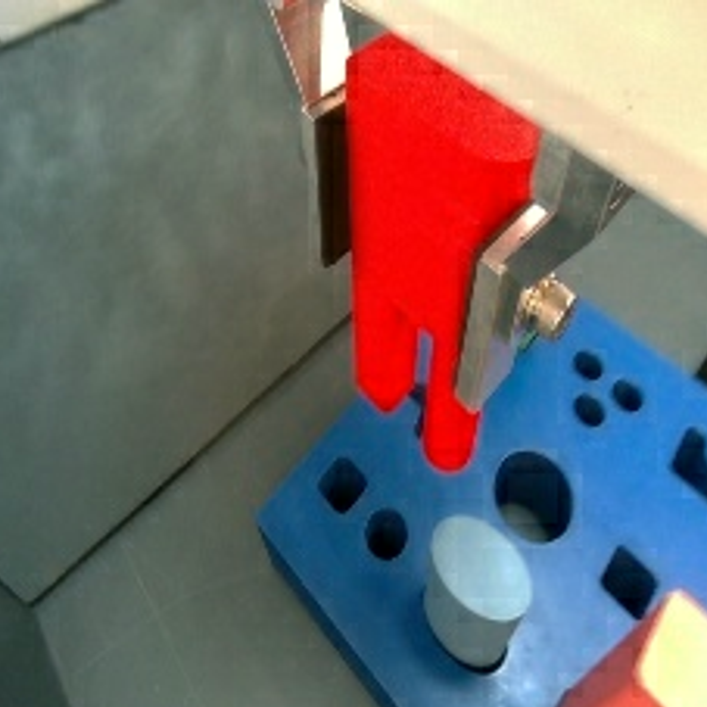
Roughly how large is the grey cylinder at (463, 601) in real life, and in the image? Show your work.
Physical size ~ 5.3 cm
Opposite edges: (442, 645), (498, 533)
Size in pixels = sqrt((498 - 442)**2 + (645 - 533)**2) = 125 px
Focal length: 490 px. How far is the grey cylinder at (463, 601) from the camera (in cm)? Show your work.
Depth = focal length * physical size / size in pixels = 490 * 5.3 / 125 = 20.8 cm
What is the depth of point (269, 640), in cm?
28.4
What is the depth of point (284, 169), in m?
0.355
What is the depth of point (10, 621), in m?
0.271
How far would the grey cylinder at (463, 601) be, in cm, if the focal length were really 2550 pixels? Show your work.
Depth = focal length * physical size / size in pixels = 2550 * 5.3 / 125 = 108.1 cm
